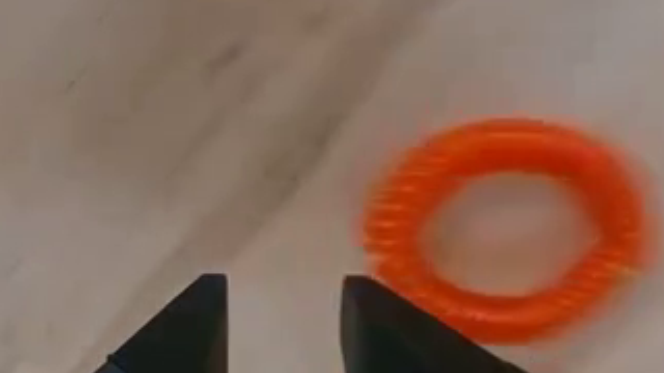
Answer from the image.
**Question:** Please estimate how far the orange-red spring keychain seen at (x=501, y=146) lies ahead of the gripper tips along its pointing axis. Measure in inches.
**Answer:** 0.9 inches.

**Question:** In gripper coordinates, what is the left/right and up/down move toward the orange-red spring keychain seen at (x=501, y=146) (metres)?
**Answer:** Right by 0.039 metres, up by 0.021 metres.

